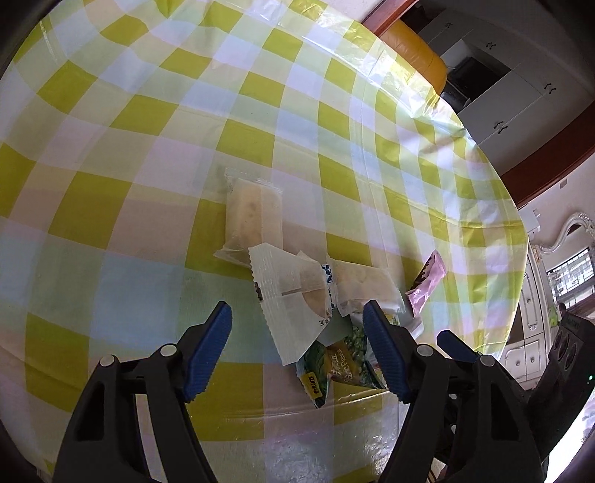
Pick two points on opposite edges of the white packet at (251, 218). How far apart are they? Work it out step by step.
Real span ≈ 3.9 cm
Endpoints: (225, 215), (281, 223)
Span in the image = √((281 - 225)² + (223 - 215)²) = 57 px
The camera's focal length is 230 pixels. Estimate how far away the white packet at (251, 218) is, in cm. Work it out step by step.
Depth = focal length · real span / span in the image = 230 · 3.9 / 57 = 15.7 cm
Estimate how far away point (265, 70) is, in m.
0.250
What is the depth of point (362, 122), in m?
0.328
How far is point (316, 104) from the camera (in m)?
0.285
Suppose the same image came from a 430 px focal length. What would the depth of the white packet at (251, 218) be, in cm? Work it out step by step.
Depth = focal length · real span / span in the image = 430 · 3.9 / 57 = 29.4 cm
